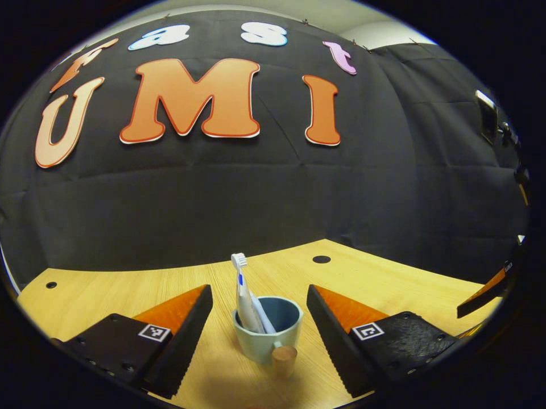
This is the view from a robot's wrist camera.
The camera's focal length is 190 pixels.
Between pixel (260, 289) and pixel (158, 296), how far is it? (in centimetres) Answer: ~25.1 cm
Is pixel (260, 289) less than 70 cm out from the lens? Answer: yes
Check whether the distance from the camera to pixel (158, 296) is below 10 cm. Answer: no
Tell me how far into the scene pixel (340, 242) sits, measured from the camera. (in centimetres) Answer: ~73.2 cm
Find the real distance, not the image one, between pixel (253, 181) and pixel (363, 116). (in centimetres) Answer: ~62.1 cm
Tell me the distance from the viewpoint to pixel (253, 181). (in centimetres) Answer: ~50.7 cm
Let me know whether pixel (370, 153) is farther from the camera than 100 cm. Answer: no
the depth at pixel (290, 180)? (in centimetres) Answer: ~55.9 cm
